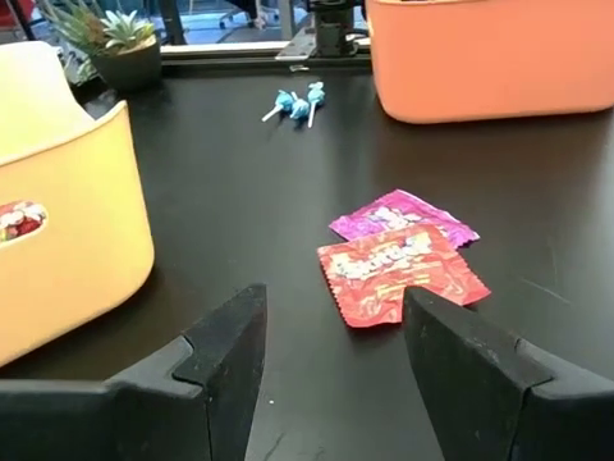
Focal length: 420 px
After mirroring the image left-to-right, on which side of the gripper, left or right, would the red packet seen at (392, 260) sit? Left.
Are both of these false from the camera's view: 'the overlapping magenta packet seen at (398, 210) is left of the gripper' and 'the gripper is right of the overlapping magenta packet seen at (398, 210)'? Yes.
